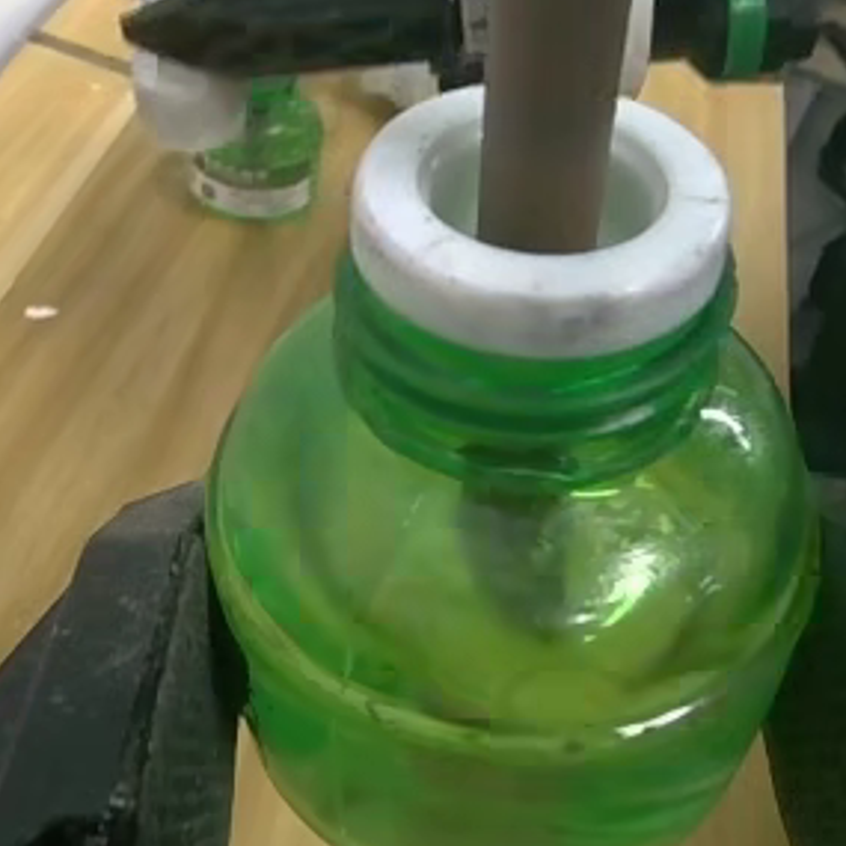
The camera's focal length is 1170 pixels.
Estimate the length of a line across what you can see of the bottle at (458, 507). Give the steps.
True span ≈ 4.0 cm
Opposite edges: (215, 569), (790, 423)
Span in the image = √((790 − 215)² + (569 − 423)²) = 593 px
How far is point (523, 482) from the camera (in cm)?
6.8
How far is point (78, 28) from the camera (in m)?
0.434
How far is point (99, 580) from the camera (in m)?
0.076
